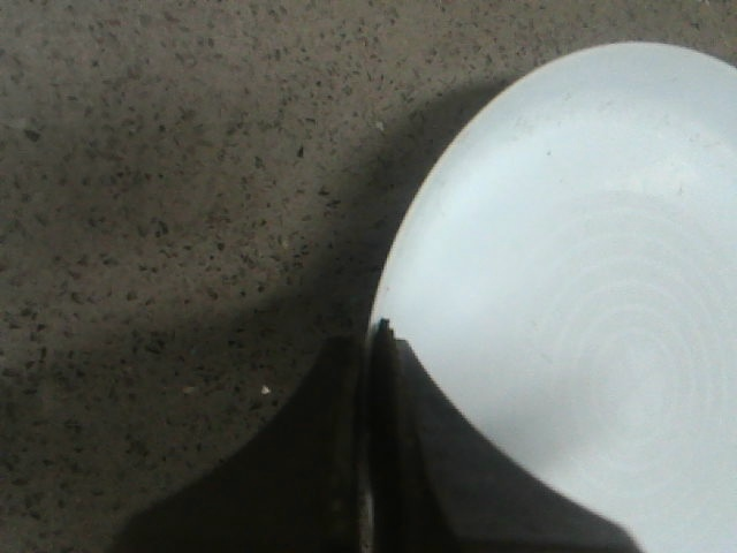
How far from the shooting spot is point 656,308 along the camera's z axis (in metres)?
0.185

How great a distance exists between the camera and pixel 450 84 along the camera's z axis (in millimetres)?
194

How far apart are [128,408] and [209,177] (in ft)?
0.208

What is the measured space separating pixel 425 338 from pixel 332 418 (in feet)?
0.244

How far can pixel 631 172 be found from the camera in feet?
0.605

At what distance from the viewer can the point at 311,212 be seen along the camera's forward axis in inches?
6.55

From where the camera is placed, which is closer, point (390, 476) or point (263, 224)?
point (390, 476)

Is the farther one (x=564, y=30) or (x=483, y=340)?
(x=564, y=30)

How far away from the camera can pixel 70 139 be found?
0.148 meters

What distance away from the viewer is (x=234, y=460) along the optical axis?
7.3 centimetres

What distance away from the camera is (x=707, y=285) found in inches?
7.61

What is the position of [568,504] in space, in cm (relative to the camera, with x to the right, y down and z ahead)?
(2.3, 2.9, 6.6)

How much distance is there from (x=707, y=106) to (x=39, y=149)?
199 mm

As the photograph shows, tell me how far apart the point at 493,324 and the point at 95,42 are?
0.137 meters

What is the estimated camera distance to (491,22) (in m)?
0.206

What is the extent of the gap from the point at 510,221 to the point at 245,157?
8.0 cm

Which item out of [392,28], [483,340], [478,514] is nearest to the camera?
[478,514]

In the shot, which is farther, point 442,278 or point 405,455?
point 442,278

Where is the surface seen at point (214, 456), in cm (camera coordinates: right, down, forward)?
(-3.9, 5.2, 14.4)

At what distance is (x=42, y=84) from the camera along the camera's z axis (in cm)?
14.8

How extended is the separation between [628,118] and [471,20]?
0.214 ft

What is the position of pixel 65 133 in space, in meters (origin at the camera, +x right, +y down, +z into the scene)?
(-0.079, -0.031, 0.148)

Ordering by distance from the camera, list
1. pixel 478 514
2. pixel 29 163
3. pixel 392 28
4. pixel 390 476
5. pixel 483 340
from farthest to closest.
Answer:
pixel 392 28 → pixel 483 340 → pixel 29 163 → pixel 390 476 → pixel 478 514
